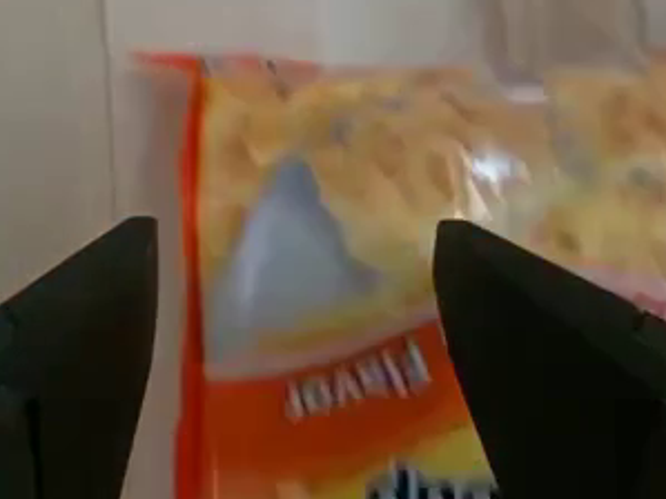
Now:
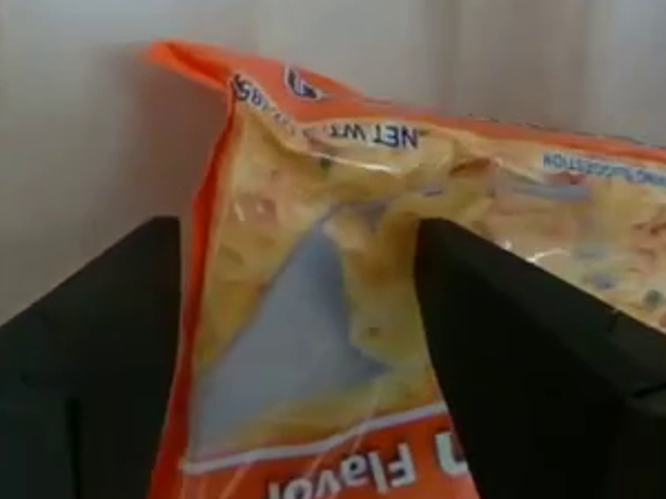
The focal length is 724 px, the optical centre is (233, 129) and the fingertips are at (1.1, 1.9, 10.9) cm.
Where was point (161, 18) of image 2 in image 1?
[225, 30]
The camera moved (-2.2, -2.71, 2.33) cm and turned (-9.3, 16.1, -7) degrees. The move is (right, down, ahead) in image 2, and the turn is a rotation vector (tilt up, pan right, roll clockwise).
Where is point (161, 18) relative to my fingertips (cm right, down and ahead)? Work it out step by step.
In image 1: (225, 30)
Lens distortion: small
Without the rotation = (225, 30) rotated by (9.3, -16.1, 7) degrees = (32, -114)
Disparity in y = -114 - 18 = -132 px
Pixels from centre = -114 - 129 = -243 px
Depth = (focal length * move down - pixels from centre * move ahead) / disparity = (724 * (-2.71) - (-243) * 2.33) / (-132) = (-1962.04 - (-566.19)) / (-132) = -1395.85 / (-132) = 10.6 cm
Right of the camera = (x - centre x) * depth / focal length = (161 - 233) * 10.6 / 724 = -1.1 cm
Down from the camera = (y - centre y) * depth / focal length = (18 - 129) * 10.6 / 724 = -1.6 cm
From the fingertips = (right, down, depth) - fingertips = (-1.1, -1.6, 10.6) - (1.1, 1.9, 10.9) = (-2.2, -3.5, -0.3) cm
Between the fingers? no
